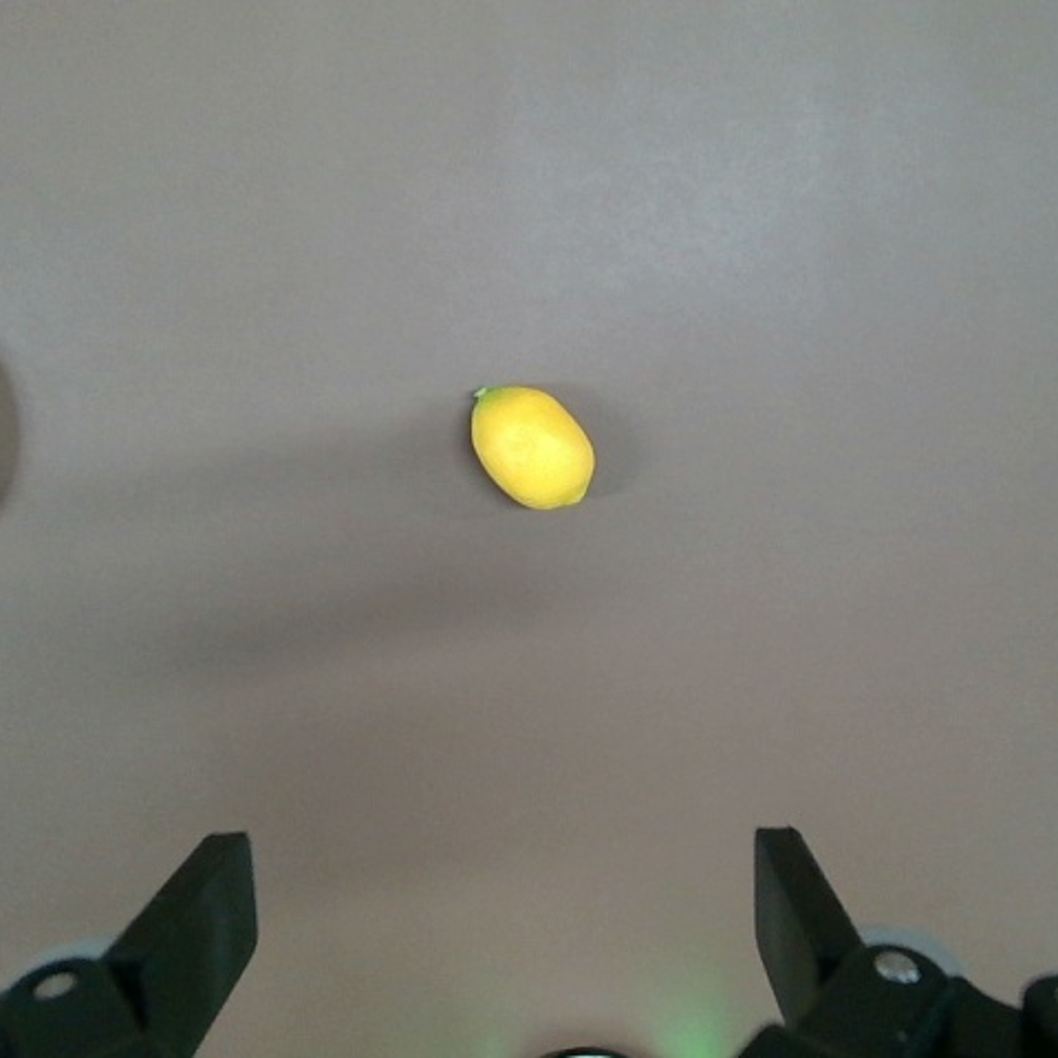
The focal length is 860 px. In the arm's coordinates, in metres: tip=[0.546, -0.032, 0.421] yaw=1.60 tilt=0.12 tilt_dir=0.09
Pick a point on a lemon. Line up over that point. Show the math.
Lemon: pixel (536, 452)
Where the gripper would land: (534, 485)
Gap right in the image ≈ 0.002 m
Gap up in the image ≈ 0.021 m
Image right, in the arm's axes = (cos(yaw), sin(yaw)) = (cos(1.60), sin(1.60)) = (-0.029, 1.000)
Image up, in the arm's axes = (-sin(yaw), cos(yaw)) = (-1.000, -0.029)
Move = gap right × image right + gap up × image up = 0.002 × (-0.029, 1.000) + 0.021 × (-1.000, -0.029) = (-0.021, 0.001) m
Target = tip + move = (0.546, -0.032) + (-0.021, 0.001) = (0.525, -0.031) m
Length of the move = √((-0.021)² + 0.001²) = 0.021 m
Lined up already (within 0.02 m)? 0.021 ≥ 0.02, so no
